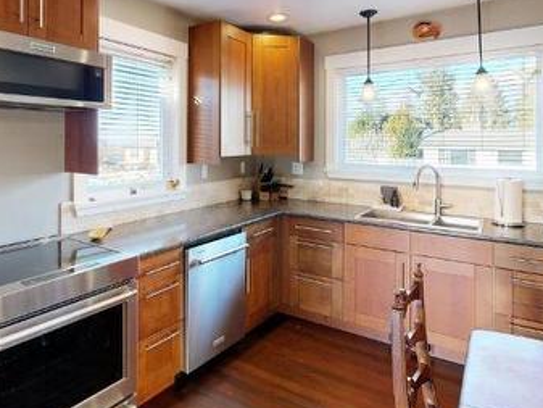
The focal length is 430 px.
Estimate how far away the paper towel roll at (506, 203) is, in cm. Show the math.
Edges: (508, 179), (508, 227)
True size ≈ 32.2 cm
Apparent size = 227 − 179 = 48 px
Depth = focal length × true size / apparent size = 430 × 32.2 / 48 = 288.5 cm
